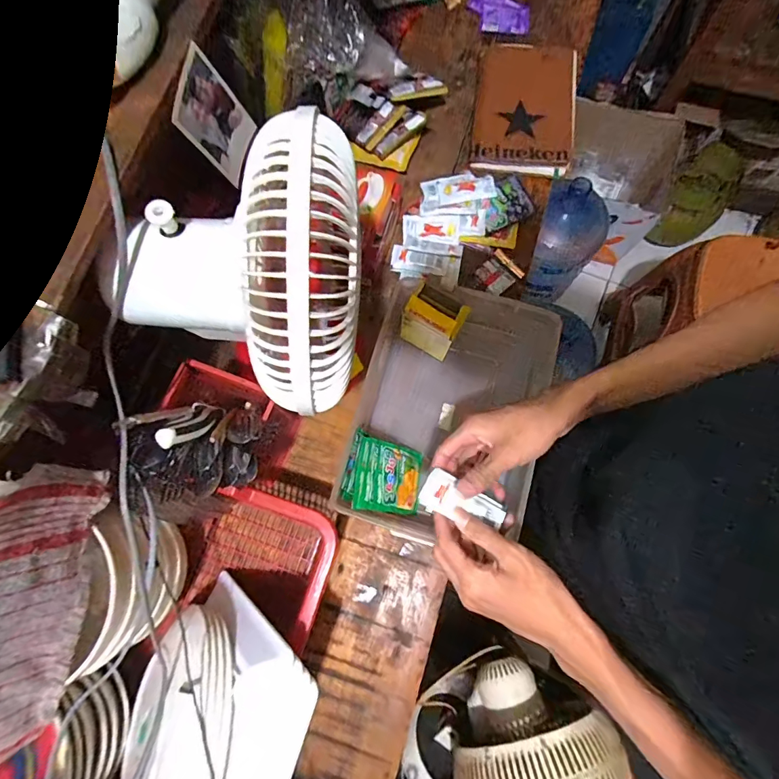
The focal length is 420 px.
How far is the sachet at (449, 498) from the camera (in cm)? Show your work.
Endpoints: (422, 484), (501, 528)
Physical span ≈ 8.3 cm
Span in the image = sqrt((501 - 422)^2 + (528 - 484)^2) = 90 px
Distance = focal length * physical span / span in the image = 420 * 8.3 / 90 = 38.7 cm
